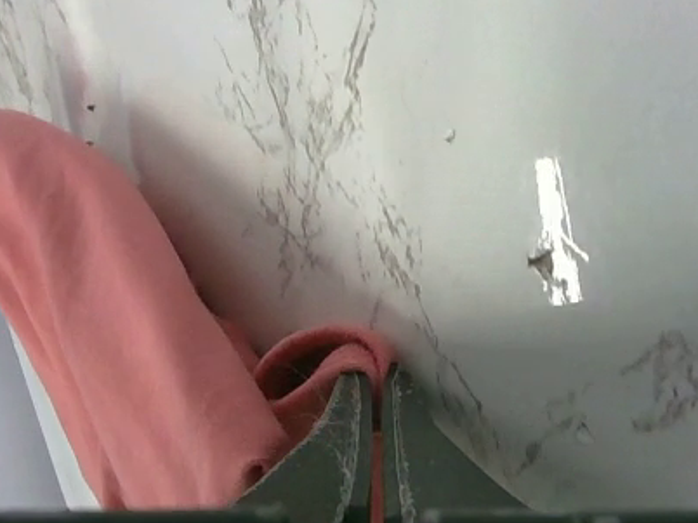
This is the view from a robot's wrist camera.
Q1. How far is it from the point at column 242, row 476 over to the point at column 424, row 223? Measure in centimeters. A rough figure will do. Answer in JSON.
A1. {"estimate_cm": 7}

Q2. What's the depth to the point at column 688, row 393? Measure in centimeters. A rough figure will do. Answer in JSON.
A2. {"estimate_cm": 9}

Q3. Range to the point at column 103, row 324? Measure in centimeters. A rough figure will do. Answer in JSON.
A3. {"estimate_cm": 21}

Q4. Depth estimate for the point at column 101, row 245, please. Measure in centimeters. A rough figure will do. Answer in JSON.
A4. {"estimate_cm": 21}

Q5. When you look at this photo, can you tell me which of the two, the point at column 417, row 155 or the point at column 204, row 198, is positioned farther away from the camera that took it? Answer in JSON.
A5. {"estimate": "point at column 204, row 198"}

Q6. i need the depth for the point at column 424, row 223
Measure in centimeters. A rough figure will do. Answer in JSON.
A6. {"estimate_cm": 13}

